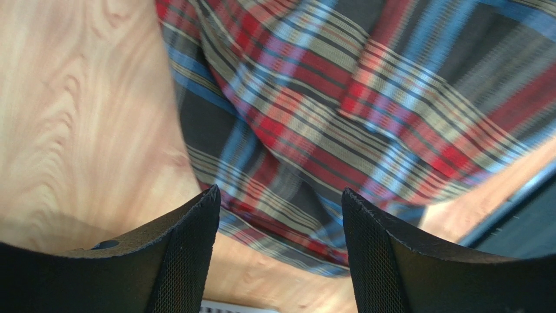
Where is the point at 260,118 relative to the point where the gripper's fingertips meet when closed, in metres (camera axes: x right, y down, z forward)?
(-0.016, -0.050, 0.069)

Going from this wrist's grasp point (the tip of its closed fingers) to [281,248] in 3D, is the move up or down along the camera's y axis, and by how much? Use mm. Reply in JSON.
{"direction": "down", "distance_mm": 72}

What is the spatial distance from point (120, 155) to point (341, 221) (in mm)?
203

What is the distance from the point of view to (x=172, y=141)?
227 millimetres

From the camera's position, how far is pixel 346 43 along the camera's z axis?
20.0 cm

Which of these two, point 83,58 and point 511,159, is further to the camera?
point 511,159

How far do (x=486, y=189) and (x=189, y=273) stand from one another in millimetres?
290

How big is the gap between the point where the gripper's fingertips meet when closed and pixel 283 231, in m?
0.138

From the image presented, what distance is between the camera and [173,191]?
249mm

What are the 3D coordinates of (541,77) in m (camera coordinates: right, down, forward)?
(0.196, -0.062, 0.211)

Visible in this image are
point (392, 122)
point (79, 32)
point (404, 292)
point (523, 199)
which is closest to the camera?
point (404, 292)

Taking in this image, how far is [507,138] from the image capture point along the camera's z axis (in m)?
0.234

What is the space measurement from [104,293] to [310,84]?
0.613 feet

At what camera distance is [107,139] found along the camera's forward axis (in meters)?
0.222

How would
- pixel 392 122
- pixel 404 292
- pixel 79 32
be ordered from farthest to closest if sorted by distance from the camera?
pixel 392 122
pixel 79 32
pixel 404 292

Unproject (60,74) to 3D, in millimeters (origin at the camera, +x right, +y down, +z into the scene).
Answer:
(-158, -60, 198)

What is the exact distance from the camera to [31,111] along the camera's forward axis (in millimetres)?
208

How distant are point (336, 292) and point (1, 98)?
13.92 inches

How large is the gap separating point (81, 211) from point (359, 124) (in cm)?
25.6

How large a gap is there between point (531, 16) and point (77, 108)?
0.332 metres

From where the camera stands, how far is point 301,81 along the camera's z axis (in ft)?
0.691

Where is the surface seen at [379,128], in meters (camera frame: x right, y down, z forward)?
(0.080, -0.025, 0.231)

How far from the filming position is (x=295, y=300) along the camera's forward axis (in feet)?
1.071

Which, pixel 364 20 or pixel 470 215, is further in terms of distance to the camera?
pixel 470 215

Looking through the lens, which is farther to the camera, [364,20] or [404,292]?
[364,20]

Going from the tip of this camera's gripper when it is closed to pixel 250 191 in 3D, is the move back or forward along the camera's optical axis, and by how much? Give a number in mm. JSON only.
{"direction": "forward", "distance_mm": 104}

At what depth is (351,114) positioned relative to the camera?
224 mm
